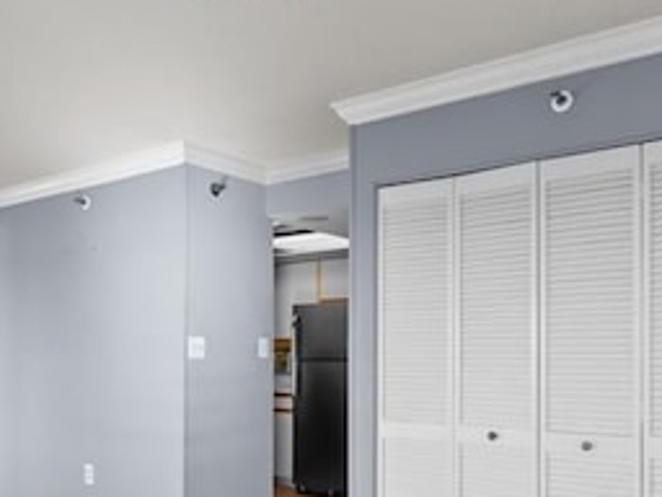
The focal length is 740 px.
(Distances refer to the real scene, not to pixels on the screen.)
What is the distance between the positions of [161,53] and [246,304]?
2063 mm

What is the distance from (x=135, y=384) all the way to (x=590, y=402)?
109 inches

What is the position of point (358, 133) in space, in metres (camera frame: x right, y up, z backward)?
(0.12, 0.54, -3.78)

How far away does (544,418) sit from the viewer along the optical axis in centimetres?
306

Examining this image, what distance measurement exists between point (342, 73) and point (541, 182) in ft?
3.19

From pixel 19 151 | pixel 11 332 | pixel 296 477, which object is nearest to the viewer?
pixel 19 151

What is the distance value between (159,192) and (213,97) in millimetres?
1118

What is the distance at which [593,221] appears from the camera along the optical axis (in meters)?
3.07

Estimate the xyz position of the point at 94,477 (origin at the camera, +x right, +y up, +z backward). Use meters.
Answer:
(-1.58, -1.52, -4.68)

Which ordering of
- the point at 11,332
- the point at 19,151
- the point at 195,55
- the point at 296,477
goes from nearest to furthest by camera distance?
the point at 195,55, the point at 19,151, the point at 11,332, the point at 296,477

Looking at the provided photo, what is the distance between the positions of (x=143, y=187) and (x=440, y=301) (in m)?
2.20

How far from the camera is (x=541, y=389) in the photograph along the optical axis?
308 cm

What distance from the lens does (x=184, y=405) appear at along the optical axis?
4.29 metres

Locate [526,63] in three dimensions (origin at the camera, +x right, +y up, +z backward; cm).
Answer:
(79, 73, -326)

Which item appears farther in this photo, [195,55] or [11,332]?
[11,332]

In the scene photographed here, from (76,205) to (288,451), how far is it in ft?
10.8

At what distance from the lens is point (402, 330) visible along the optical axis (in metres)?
3.49

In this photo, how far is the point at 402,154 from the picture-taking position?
3619 mm

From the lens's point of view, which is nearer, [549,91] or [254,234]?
[549,91]

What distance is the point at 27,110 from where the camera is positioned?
379 centimetres

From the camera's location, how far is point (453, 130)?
347 cm

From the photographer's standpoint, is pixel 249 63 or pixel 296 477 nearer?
pixel 249 63

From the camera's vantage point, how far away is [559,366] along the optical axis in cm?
306
